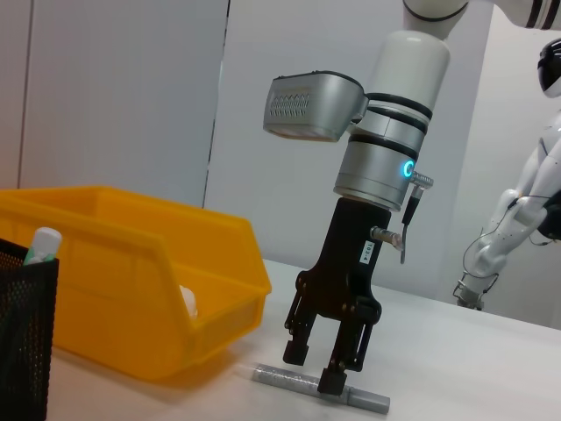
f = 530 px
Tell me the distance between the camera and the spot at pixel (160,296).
The depth is 0.392 metres.
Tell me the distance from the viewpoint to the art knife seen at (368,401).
Close to 0.427 metres.
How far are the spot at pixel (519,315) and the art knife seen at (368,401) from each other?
roughly 2.044 metres
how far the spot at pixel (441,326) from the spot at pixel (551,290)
approx 1.744 metres
